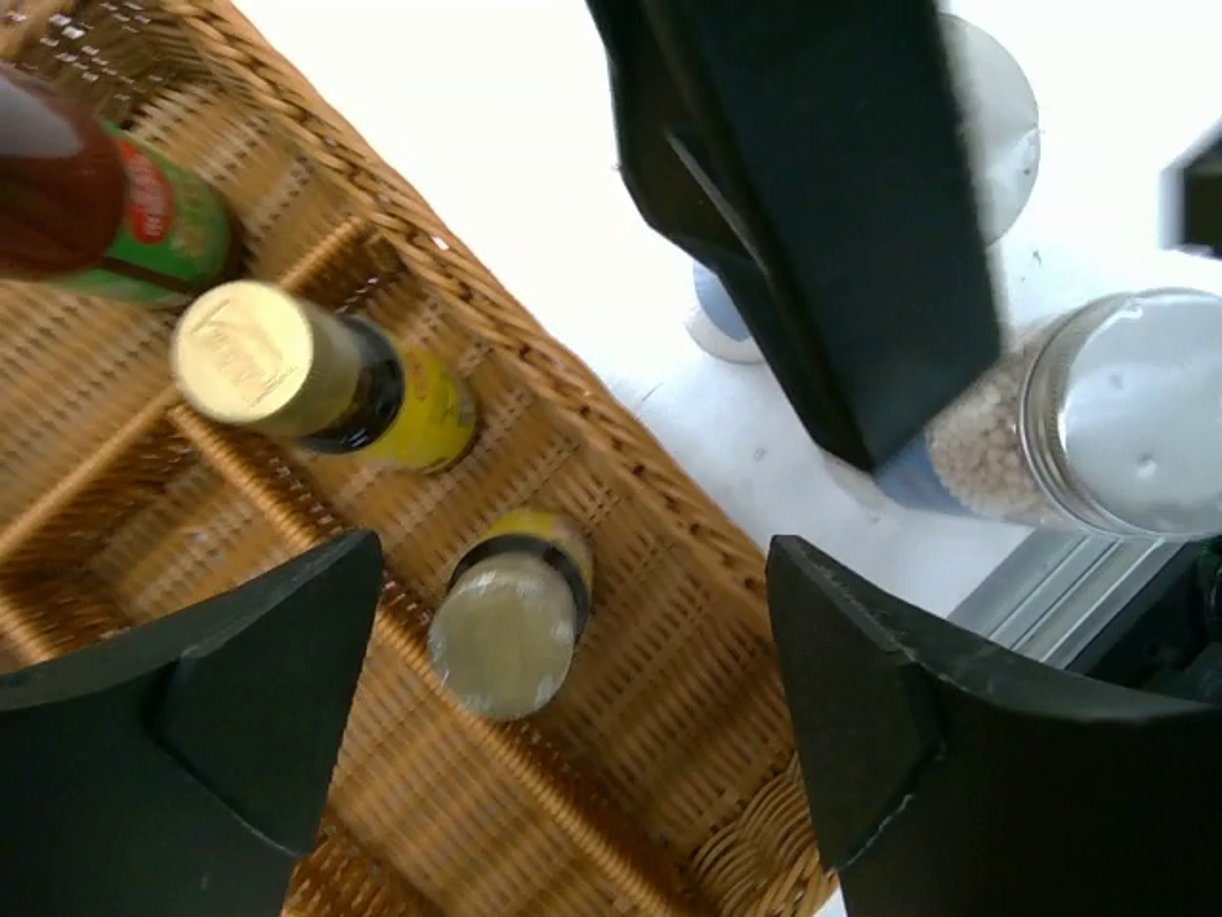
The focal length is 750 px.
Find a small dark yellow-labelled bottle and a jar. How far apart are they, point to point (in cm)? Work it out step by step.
Small dark yellow-labelled bottle: at (264, 362), depth ≈ 14.5 cm
Jar: at (506, 629), depth ≈ 14.4 cm
Difference in the image plane ≈ 7.0 cm
Depth difference = 14.5 - 14.4 = 0.1 cm
Distance = √(difference in the image plane² + depth difference²) = √(7.0² + 0.1²) = 7.0 cm
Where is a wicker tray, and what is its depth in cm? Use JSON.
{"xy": [646, 797], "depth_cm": 29.7}
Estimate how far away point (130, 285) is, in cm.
23.3
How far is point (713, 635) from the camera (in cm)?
30.0
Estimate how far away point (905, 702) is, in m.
0.082
